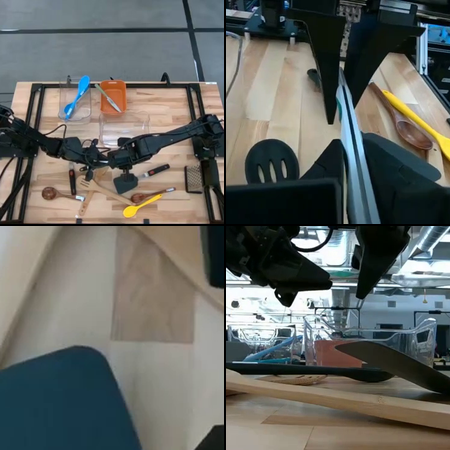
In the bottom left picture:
Which is closest to the camera between the dark turner at (x=52, y=434) and the wooden slotted spatula at (x=23, y=278)? Answer in a sentence.
Answer: The dark turner is closer to the camera.
how far away is pixel (x=51, y=445) from the camera in this shot
Tell me briefly.
Answer: About 196 mm from the camera.
depth of pixel (x=125, y=355)
Answer in a sentence.
Answer: The depth is 225 mm.
